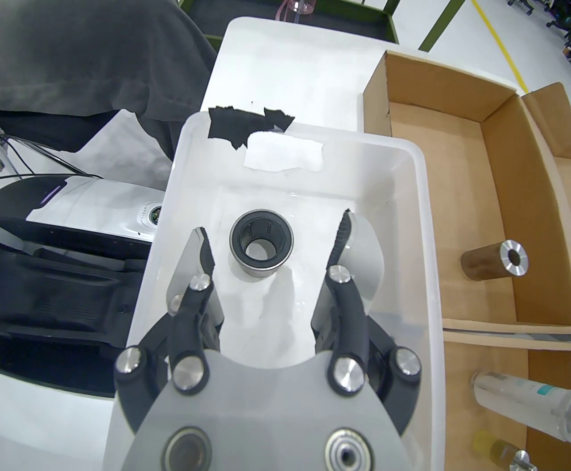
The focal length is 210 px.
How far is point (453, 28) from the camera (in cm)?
152.2
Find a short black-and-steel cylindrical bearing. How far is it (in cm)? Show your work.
Position in the image: (260, 266)
Endpoints: (240, 216), (282, 264)
Span in pixels = sqrt((282 - 240)^2 + (264 - 216)^2) = 64 px
True span: about 5.4 cm
Depth = focal length * true span / span in pixels = 210 * 5.4 / 64 = 17.7 cm
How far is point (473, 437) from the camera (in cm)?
19.7
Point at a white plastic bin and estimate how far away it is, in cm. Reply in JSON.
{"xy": [423, 213], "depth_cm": 16.2}
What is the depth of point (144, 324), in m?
0.123
